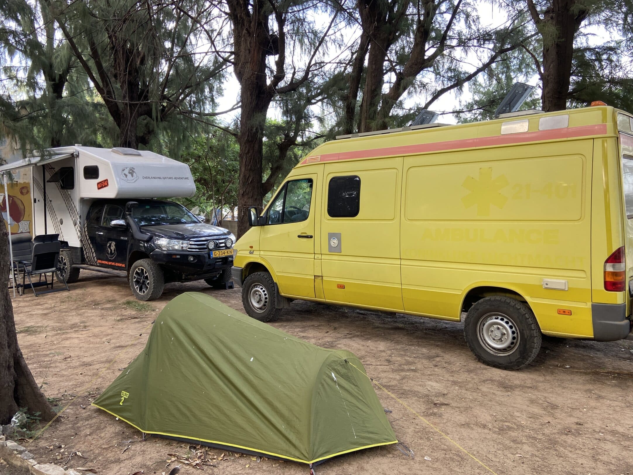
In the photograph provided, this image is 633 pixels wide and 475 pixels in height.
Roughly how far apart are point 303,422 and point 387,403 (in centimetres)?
139

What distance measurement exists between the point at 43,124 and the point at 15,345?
805 cm

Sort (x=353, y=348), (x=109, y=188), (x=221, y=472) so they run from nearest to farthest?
1. (x=221, y=472)
2. (x=353, y=348)
3. (x=109, y=188)

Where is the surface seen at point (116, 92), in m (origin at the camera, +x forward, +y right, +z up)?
(13.22, -5.12, 3.71)

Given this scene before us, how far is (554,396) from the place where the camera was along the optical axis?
4.88 m

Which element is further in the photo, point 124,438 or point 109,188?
point 109,188

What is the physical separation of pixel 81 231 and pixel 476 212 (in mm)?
8288

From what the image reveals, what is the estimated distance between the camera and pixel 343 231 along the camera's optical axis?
6822 mm

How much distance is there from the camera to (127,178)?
9.92 m

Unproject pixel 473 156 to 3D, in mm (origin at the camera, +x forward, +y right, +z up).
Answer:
(5682, 1687, 873)

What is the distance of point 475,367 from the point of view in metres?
5.68

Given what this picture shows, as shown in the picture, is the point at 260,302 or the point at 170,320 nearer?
the point at 170,320

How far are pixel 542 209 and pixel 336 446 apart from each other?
3151 millimetres

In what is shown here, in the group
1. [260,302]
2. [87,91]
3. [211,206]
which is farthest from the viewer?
[211,206]

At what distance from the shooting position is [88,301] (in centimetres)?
967

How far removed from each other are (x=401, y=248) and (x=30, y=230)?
34.5 ft

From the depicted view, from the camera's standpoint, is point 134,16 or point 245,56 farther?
point 245,56

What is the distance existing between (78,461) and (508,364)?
162 inches

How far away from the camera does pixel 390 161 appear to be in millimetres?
6374

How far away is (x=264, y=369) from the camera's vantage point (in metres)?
3.82

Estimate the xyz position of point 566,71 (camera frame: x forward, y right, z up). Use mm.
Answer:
(7567, 3588, 2383)

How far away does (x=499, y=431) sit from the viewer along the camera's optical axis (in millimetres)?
4161

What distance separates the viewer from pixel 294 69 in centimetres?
1084
